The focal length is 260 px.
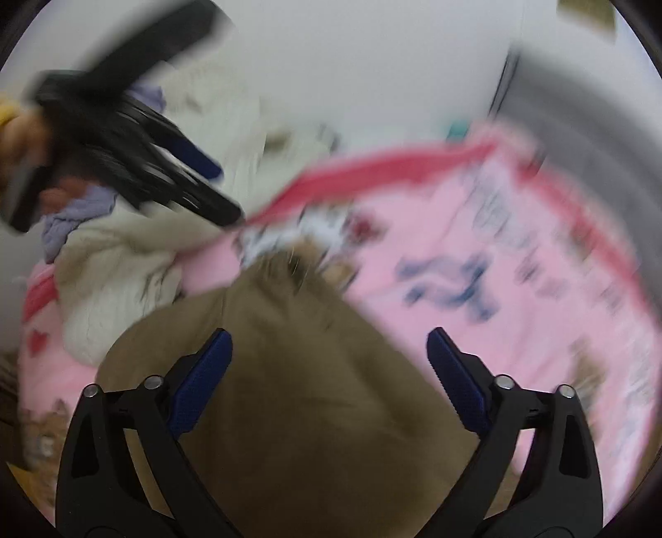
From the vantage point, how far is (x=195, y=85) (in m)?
0.425

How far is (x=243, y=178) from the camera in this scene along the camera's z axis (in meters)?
0.404

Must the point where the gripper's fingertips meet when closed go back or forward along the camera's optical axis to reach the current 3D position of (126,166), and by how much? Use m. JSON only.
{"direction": "back", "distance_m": 0.043}

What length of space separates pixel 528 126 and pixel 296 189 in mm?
1293

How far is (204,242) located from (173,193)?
30.0 centimetres

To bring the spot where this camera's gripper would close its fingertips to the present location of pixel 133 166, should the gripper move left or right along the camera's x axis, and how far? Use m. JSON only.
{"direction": "left", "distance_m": 0.094}

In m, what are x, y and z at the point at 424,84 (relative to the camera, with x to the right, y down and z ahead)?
(0.375, -0.706, 0.781)

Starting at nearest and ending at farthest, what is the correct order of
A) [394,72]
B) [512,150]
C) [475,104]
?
1. [394,72]
2. [512,150]
3. [475,104]

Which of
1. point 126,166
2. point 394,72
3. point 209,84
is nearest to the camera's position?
point 126,166

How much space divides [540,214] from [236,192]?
850 mm

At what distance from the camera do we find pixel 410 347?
303 mm

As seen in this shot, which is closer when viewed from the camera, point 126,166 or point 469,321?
point 126,166

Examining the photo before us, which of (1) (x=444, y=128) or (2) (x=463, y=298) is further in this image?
(1) (x=444, y=128)

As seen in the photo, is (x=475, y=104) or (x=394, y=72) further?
(x=475, y=104)

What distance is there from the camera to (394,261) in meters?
0.396

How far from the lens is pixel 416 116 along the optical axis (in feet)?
2.931

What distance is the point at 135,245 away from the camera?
12.11 inches

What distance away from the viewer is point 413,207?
501 mm

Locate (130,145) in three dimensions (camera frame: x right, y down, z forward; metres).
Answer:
(-0.095, -0.056, 0.083)

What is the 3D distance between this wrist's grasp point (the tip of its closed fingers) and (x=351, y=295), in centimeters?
22.1

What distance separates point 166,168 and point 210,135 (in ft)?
1.159

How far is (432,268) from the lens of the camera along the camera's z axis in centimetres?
39.1

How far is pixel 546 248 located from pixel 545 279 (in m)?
0.137

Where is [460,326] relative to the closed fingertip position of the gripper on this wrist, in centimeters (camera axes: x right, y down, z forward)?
(18.7, 5.5, 19.7)

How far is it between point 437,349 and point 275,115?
531mm

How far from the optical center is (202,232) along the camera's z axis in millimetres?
357

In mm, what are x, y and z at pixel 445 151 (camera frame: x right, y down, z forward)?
(378, -364, 718)
